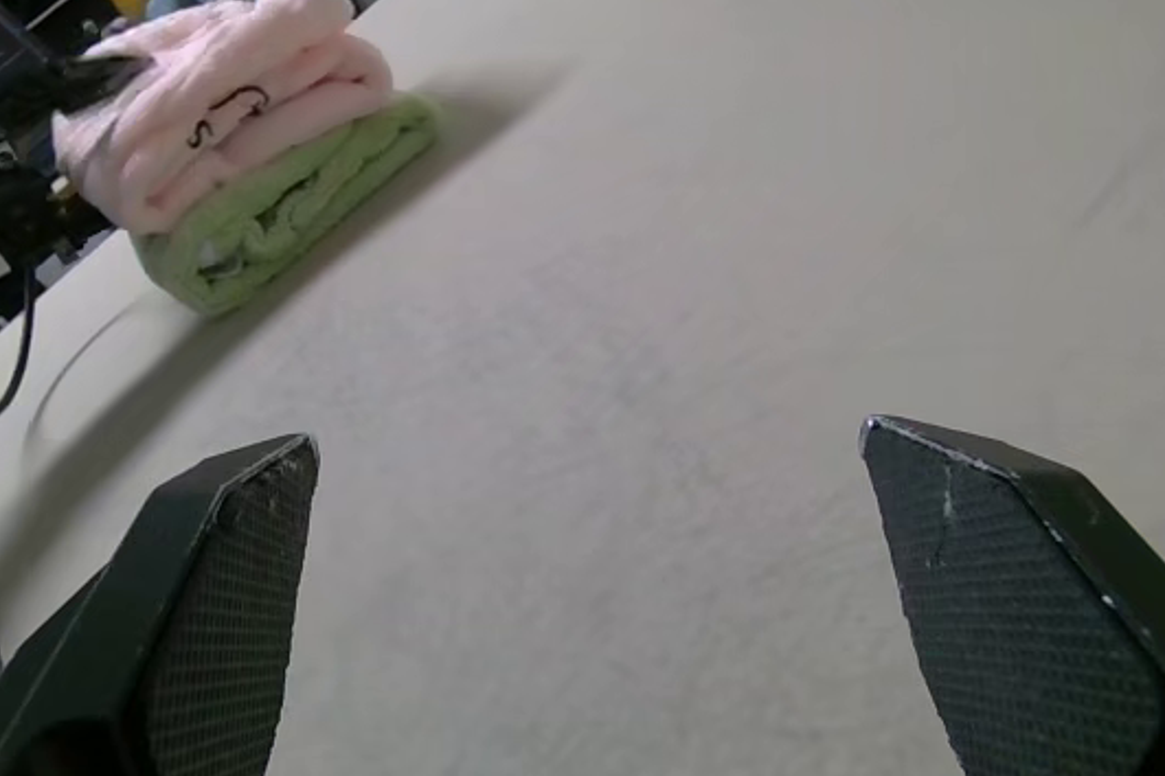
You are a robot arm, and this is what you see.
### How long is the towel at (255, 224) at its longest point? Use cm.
approximately 16.2 cm

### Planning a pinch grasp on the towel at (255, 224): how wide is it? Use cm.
approximately 4.4 cm

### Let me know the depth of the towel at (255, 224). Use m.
approximately 0.432 m

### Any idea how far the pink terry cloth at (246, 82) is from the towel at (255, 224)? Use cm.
approximately 6.9 cm

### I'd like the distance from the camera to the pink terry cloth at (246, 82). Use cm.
approximately 39.6 cm

